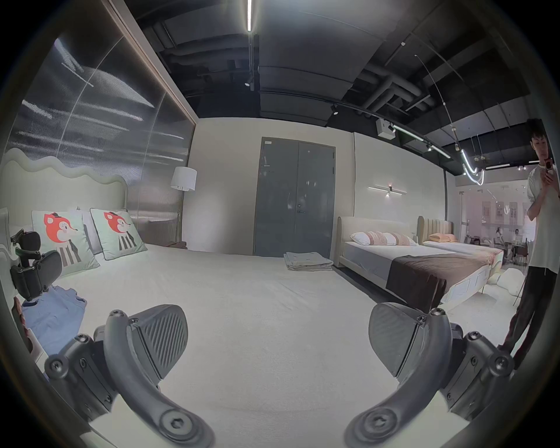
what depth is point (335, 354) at Roughly 31.6 centimeters
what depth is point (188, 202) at Roughly 272.2 centimeters
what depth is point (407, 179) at Roughly 312.4 centimeters
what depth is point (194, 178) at Roughly 209.2 centimeters
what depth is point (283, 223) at Roughly 292.5 centimeters
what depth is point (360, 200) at Roughly 302.2 centimeters
